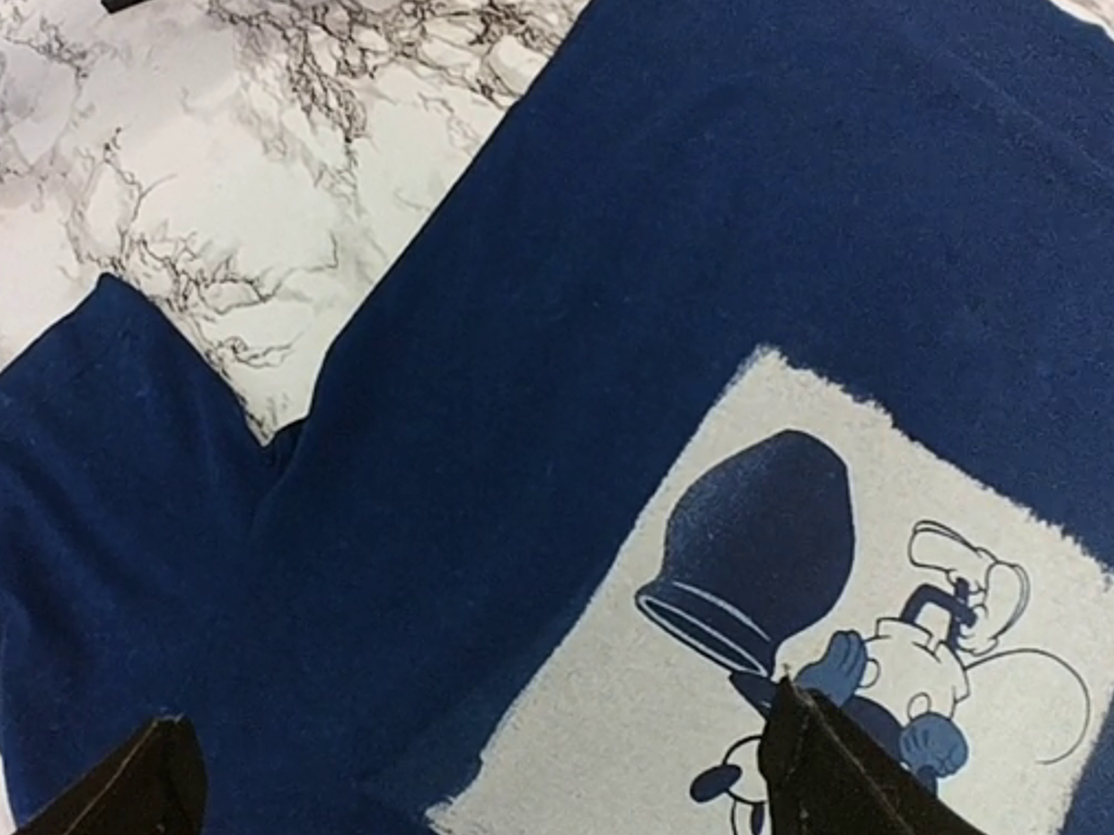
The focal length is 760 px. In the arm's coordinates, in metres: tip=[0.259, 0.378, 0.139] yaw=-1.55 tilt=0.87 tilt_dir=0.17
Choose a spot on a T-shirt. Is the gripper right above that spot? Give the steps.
T-shirt: at (767, 372)
Where the gripper would land: (538, 720)
Offset right in the image ≈ 0.079 m
Offset up in the image ≈ 0.103 m
Image right, in the arm's axes = (cos(yaw), sin(yaw)) = (cos(-1.55), sin(-1.55)) = (0.021, -1.000)
Image up, in the arm's axes = (-sin(yaw), cos(yaw)) = (1.000, 0.021)
Move = offset right × image right + offset up × image up = 0.079 × (0.021, -1.000) + 0.103 × (1.000, 0.021) = (0.105, -0.077) m
Target = tip + move = (0.259, 0.378) + (0.105, -0.077) = (0.364, 0.301) m
Length of the move = √(0.105² + (-0.077)²) = 0.130 m
Lined up (within 0.02 m)? 0.130 ≥ 0.02, so no
